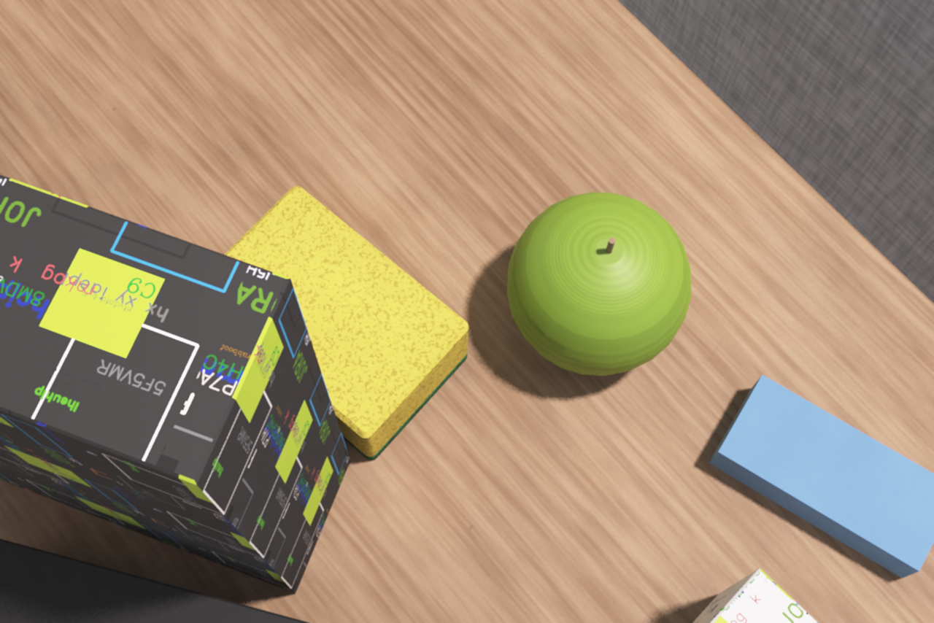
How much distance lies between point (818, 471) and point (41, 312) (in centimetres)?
31.6

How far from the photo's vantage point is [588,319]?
47.4cm

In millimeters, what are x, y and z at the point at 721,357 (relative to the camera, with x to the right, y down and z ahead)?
(110, 20, 534)

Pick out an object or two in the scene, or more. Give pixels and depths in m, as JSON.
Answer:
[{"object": "block", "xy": [831, 476], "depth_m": 0.496}]

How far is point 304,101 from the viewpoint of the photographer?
0.57 metres

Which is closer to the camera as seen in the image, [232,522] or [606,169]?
[232,522]

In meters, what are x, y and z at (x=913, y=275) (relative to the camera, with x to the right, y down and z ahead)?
(0.328, -0.027, 0.905)

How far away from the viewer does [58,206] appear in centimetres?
32.7

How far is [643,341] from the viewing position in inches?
18.98

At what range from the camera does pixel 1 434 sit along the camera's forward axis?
14.03 inches

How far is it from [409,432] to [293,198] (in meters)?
0.11

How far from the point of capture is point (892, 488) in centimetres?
49.5

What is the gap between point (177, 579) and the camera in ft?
1.63

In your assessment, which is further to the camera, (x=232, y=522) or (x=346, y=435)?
(x=346, y=435)

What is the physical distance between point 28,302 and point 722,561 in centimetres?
30.5

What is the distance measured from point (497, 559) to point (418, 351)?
9.2 centimetres

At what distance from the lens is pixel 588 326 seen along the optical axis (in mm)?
475
